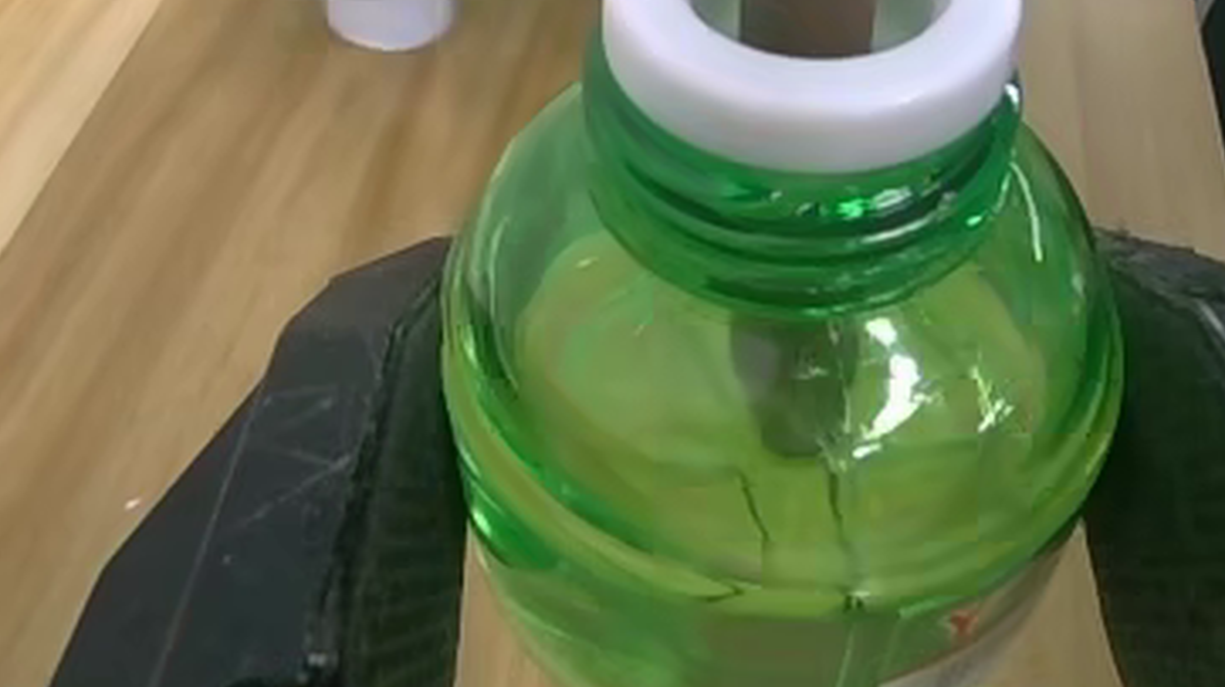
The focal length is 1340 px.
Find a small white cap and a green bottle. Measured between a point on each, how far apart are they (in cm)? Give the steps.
Small white cap: at (881, 109), depth ≈ 6.2 cm
Green bottle: at (783, 333), depth ≈ 7.0 cm
Difference across the image ≈ 1.2 cm
Depth difference = 7.0 - 6.2 = 0.8 cm
Straight-line distance = sqrt(difference across the image^2 + depth difference^2) = sqrt(1.2^2 + 0.8^2) = 1.4 cm
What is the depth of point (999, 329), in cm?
7.4
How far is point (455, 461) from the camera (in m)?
0.079
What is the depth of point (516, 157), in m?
0.081
